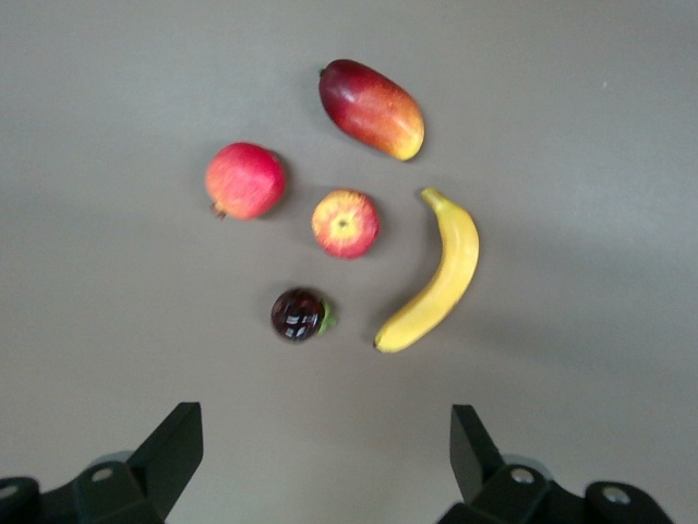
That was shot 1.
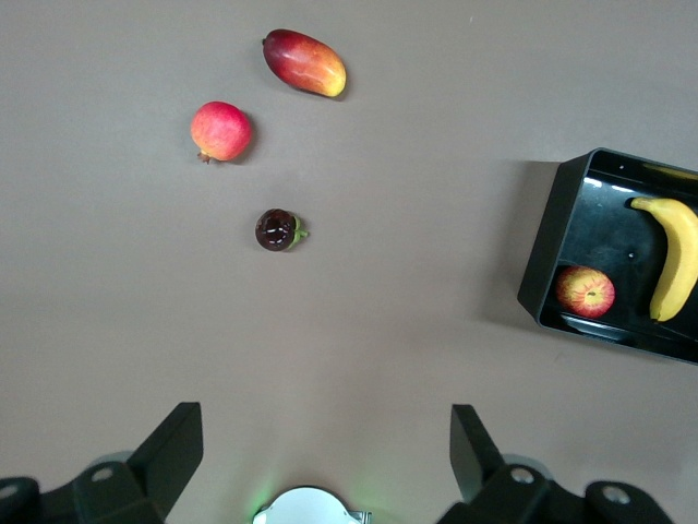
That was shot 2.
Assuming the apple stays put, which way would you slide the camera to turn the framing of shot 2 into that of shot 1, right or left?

Right

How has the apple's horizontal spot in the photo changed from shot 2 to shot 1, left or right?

Left

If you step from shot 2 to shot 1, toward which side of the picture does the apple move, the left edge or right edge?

Left edge

